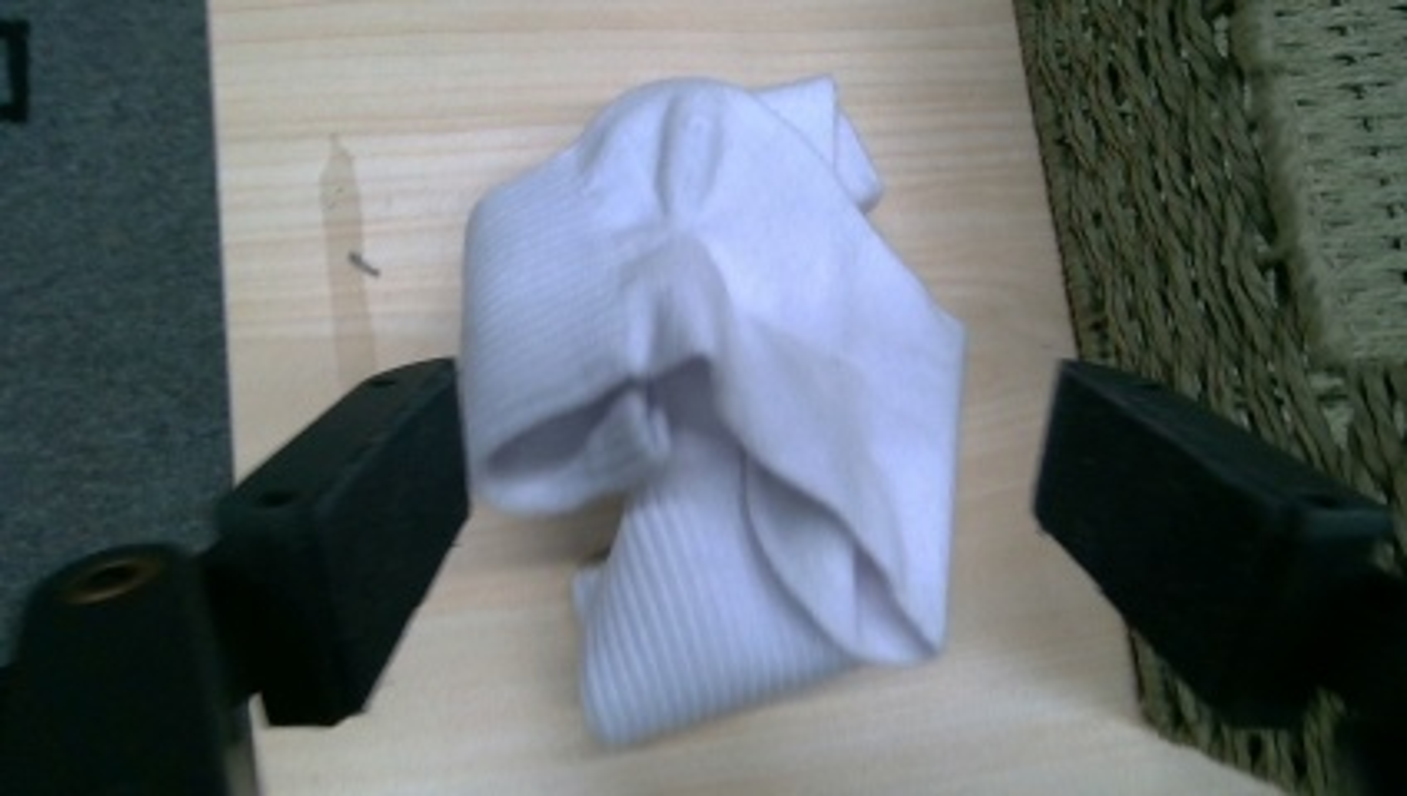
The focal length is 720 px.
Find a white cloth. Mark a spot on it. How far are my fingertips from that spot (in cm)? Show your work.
Where the fingertips would meet: at (767, 411), depth ≈ 11.2 cm
White cloth: at (715, 346), depth ≈ 14.2 cm
Ahead = object depth - fingertip depth = 14.2 - 11.2 = 3.0 cm
Right of the fingertips ≈ -0.8 cm
Down from the fingertips ≈ -1.2 cm
Distance = √(ahead² + right² + down²) = √(3.0² + (-0.8)² + (-1.2)²) = 3.3 cm
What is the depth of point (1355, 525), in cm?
6.2
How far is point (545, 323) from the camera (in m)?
0.149
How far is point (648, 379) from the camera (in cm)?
15.0
